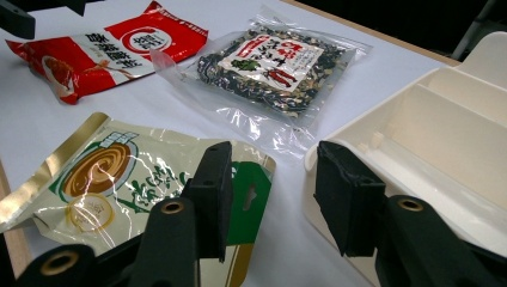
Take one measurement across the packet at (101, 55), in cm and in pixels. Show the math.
Actual size: about 21.5 cm
Edges: (38, 73), (201, 29)
Size in pixels = sqrt((201 - 38)^2 + (73 - 29)^2) = 169 px
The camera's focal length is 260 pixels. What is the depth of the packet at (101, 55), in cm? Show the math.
Distance = focal length * actual size / size in pixels = 260 * 21.5 / 169 = 33.1 cm
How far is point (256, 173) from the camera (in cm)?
19.9
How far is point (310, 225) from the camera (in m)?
0.192
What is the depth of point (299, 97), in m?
0.282
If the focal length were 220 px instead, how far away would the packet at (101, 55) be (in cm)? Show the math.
Distance = focal length * actual size / size in pixels = 220 * 21.5 / 169 = 28.0 cm
